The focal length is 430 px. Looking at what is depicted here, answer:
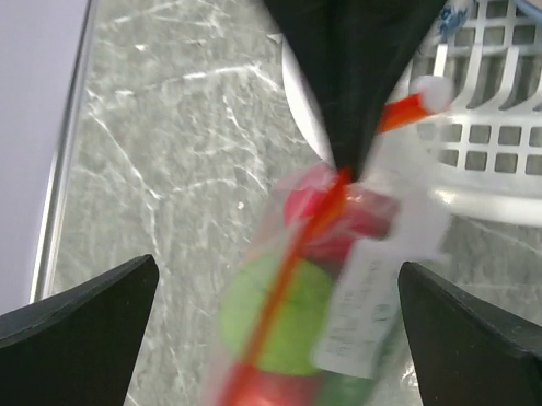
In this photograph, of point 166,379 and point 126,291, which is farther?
point 166,379

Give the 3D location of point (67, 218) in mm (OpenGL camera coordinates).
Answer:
(-269, -21, -578)

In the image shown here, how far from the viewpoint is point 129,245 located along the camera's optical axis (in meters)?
0.517

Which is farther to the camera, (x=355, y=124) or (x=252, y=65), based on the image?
(x=252, y=65)

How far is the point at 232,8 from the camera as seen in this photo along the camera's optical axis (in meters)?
0.482

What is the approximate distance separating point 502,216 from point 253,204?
282mm

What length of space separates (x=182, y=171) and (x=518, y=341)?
1.455 feet

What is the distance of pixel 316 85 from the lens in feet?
0.403

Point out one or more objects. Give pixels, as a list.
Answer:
- zip-top bag [300,337]

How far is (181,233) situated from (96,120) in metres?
0.210

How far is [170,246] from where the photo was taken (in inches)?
19.16

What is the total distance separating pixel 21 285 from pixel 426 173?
56.0 centimetres

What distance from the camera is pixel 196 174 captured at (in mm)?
480

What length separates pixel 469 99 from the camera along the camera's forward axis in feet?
1.062

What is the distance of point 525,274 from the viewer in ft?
1.032

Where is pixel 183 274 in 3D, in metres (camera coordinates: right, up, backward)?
(-0.096, -0.078, -0.474)

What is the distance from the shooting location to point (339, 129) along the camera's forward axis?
0.137 metres
